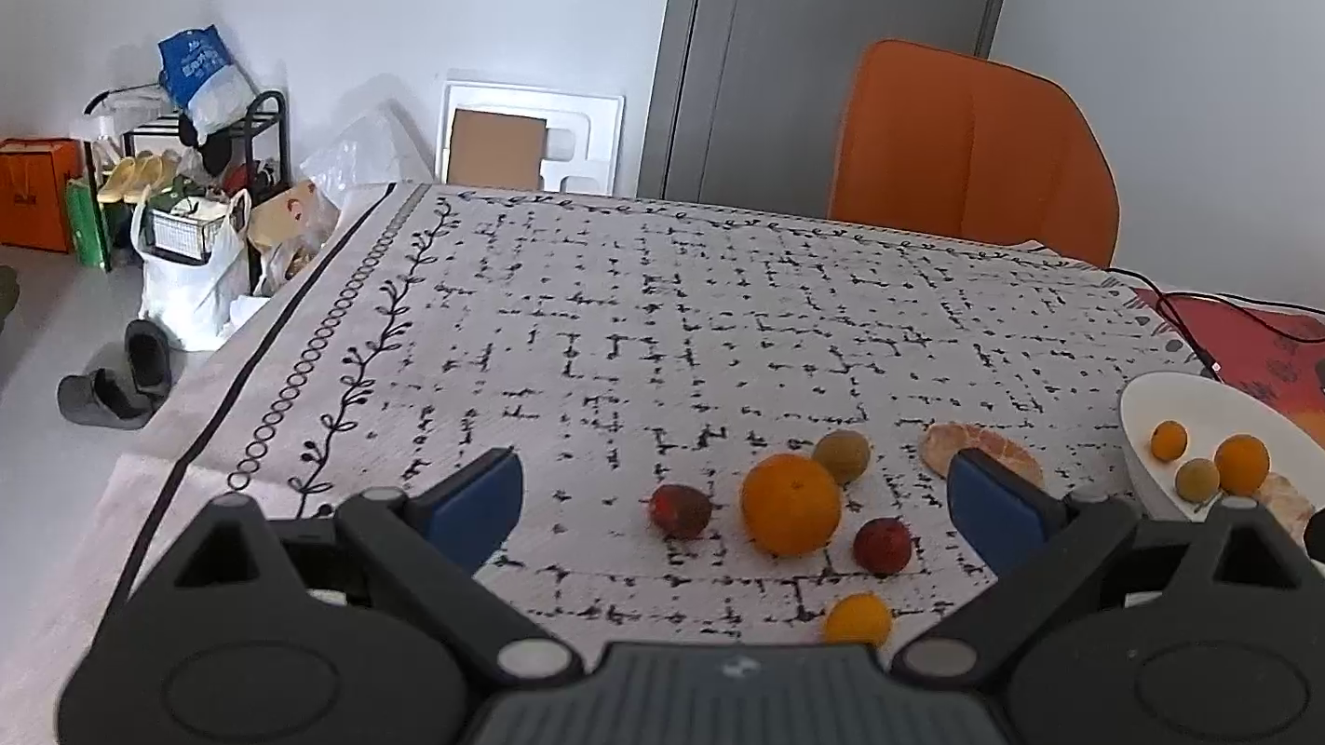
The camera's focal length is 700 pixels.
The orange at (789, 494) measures 4.0 centimetres across.
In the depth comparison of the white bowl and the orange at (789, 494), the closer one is the orange.
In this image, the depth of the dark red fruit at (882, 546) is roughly 26.6 centimetres.
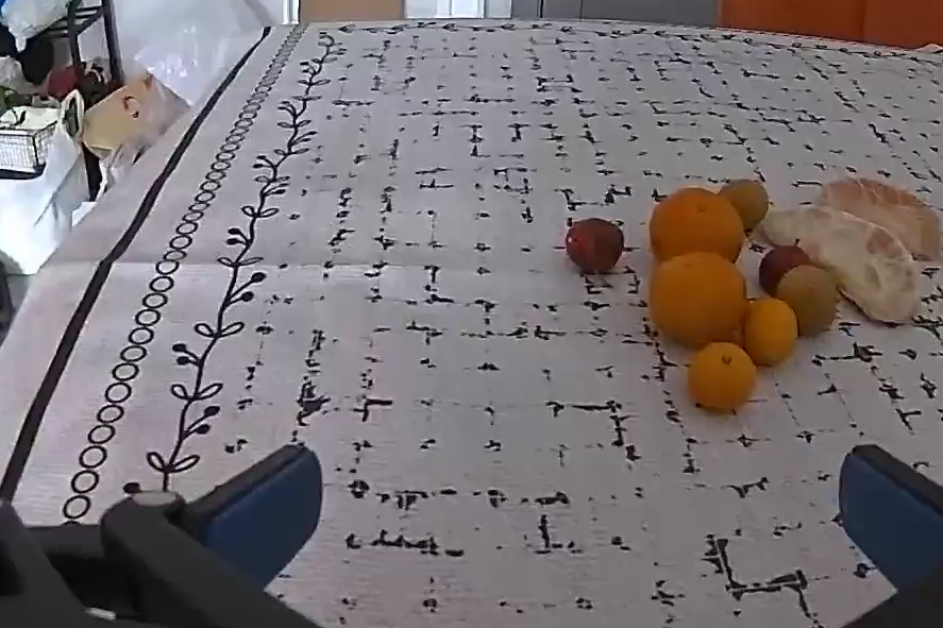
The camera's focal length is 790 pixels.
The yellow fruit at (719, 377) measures 2.5 centimetres across.
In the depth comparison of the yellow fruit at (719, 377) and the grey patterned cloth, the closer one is the yellow fruit.
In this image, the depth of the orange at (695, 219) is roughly 33.4 centimetres.
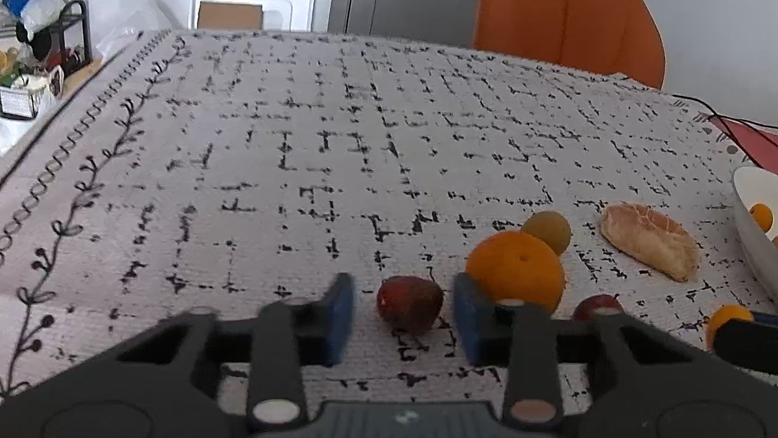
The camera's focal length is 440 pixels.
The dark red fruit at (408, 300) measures 2.4 centimetres across.
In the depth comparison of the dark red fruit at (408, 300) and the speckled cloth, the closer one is the dark red fruit.
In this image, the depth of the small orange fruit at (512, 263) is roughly 16.2 centimetres.
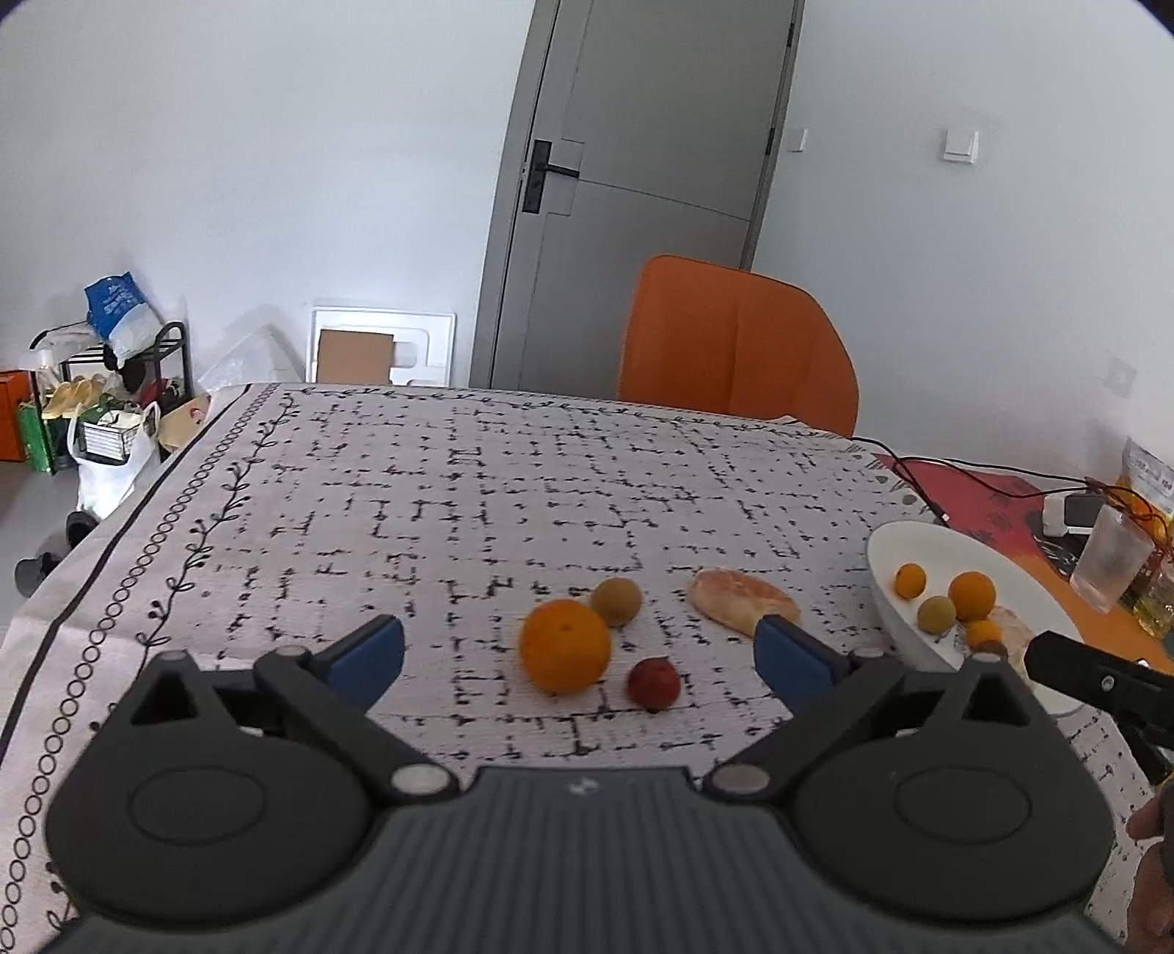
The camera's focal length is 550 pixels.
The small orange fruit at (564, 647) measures 4.0 centimetres across.
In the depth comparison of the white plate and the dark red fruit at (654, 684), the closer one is the dark red fruit.
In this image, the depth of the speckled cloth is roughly 31.1 centimetres.
